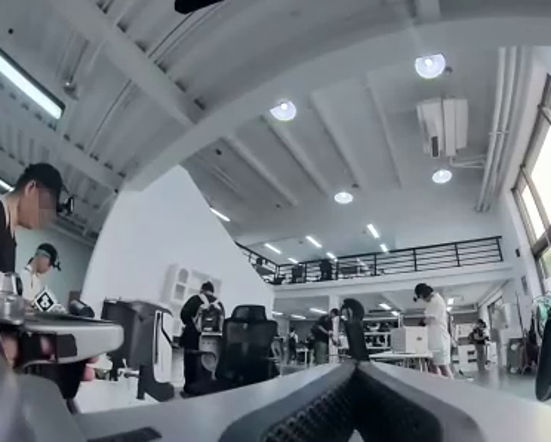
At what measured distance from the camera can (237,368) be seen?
6.007 feet

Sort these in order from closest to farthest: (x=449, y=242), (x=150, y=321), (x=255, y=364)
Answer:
(x=255, y=364)
(x=150, y=321)
(x=449, y=242)

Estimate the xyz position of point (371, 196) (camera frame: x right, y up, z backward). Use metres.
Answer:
(3.308, 0.938, -7.467)

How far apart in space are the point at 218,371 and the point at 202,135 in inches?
82.57

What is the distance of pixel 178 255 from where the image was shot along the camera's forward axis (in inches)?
167.70

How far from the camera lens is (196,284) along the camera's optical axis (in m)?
4.305

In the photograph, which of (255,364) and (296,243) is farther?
(296,243)

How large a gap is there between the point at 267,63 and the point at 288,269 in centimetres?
798.8

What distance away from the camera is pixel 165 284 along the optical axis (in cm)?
391.4

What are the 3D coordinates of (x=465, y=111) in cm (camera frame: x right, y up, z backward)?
(387.4, 260.5, -353.3)

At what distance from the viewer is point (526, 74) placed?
2.002 m

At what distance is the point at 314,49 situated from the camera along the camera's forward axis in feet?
4.614

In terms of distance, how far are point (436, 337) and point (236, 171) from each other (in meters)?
7.604

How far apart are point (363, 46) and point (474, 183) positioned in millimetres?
6790

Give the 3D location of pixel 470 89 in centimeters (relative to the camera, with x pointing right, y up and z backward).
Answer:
(395.3, 316.0, -341.5)

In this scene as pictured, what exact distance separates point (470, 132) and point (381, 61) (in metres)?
5.308

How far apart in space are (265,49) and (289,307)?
794.1 cm

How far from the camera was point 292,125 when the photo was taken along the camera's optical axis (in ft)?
21.357

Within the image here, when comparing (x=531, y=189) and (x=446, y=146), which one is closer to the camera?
(x=531, y=189)

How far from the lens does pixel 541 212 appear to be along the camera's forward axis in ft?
8.137

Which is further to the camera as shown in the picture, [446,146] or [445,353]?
[446,146]

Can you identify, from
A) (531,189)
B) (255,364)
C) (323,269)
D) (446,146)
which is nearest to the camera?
(255,364)

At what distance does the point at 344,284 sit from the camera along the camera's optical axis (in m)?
6.821
